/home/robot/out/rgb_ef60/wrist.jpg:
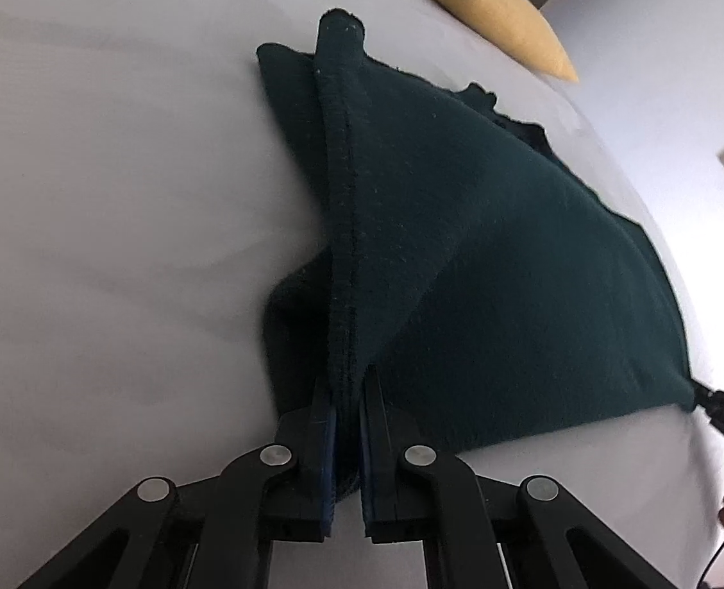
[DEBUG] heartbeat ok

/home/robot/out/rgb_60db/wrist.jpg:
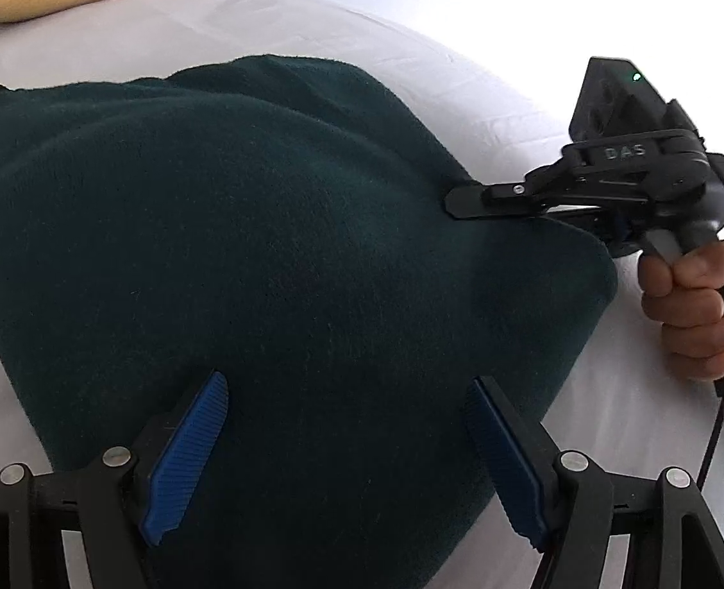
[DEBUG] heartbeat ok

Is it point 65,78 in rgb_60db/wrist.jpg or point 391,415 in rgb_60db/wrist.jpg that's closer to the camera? point 391,415 in rgb_60db/wrist.jpg
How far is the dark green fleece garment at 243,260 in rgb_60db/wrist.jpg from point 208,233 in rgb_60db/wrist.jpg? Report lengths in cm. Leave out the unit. 1.6
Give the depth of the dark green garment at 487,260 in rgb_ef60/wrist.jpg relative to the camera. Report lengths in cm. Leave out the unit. 19.3
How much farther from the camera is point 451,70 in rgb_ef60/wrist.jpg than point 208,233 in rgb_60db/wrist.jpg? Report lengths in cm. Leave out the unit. 26.1
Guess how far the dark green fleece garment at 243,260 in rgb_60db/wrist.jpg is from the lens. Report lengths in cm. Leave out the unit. 13.4
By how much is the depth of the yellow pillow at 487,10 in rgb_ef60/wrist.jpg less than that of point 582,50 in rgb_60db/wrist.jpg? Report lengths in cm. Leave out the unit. 57.2
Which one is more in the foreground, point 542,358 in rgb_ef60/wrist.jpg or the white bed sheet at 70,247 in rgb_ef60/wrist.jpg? white bed sheet at 70,247 in rgb_ef60/wrist.jpg
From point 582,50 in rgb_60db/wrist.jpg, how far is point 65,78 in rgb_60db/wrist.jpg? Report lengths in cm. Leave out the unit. 171.7
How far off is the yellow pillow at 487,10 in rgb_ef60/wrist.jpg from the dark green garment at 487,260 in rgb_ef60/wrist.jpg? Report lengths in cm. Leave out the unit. 75.0
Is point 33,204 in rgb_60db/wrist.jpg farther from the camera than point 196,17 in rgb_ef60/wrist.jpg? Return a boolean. false
